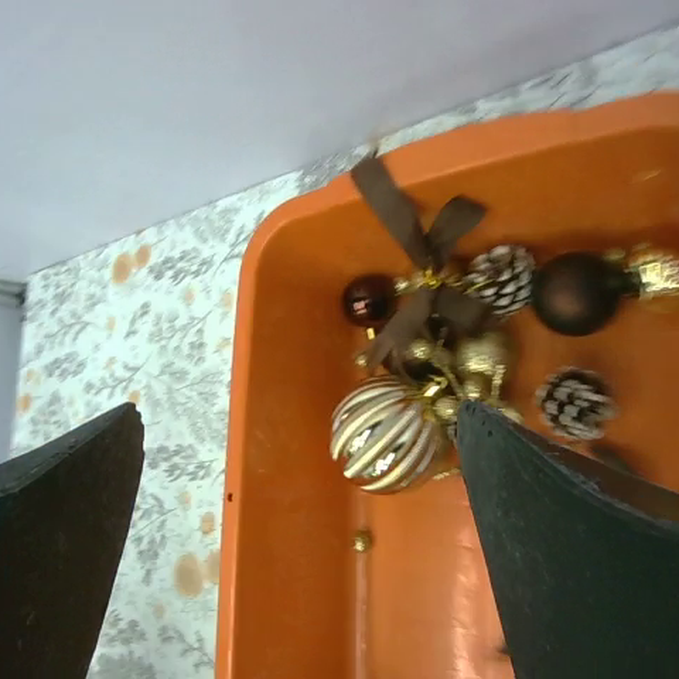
- To approach the dark ball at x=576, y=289 from the side away from the gold shell ornament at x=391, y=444, do I come in from the left or right, in the camera view?
- right
- Trimming a strip off just one side edge, which side, left or right, would you crop to cut out the gold shell ornament but keep the pine cone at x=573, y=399?
- left
- Would you agree or disagree with calling it a mistake to say the dark ball is left of the gripper from the camera's view?
- agree
- If a pan meant to centre the pine cone went the wrong way, which edge of the view would the pine cone drift toward, right or left?
- right
- Which of the pine cone or the dark ball leaves more empty space between itself and the top of the image?
- the pine cone
